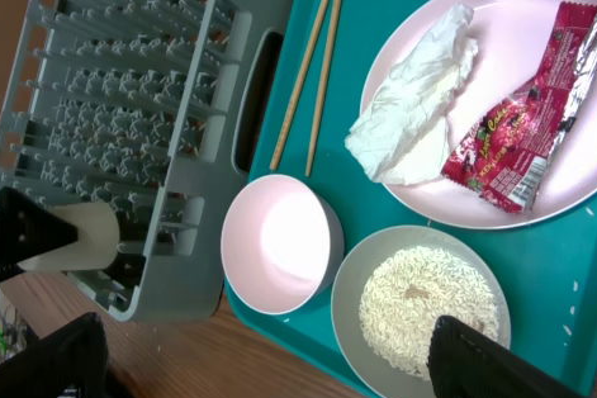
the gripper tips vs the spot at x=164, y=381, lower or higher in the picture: higher
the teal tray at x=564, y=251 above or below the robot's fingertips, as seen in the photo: above
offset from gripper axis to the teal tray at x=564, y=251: 193 millimetres to the right, 77 millimetres down
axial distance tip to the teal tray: 153 millimetres
